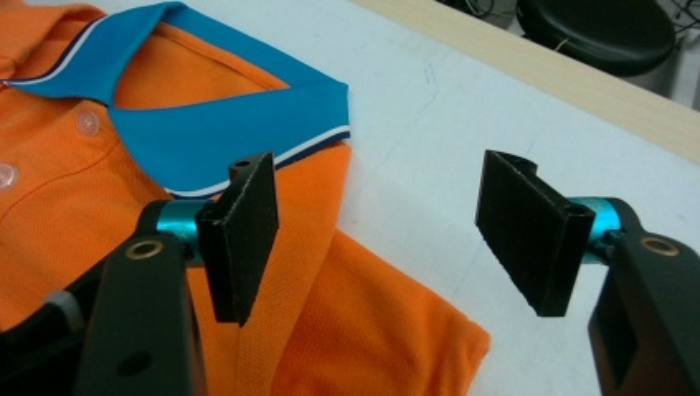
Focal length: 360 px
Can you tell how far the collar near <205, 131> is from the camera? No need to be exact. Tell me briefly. About 8 inches from the camera.
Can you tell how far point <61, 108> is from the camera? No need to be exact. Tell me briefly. About 8 inches from the camera.
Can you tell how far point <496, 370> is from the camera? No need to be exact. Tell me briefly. About 6 inches from the camera.
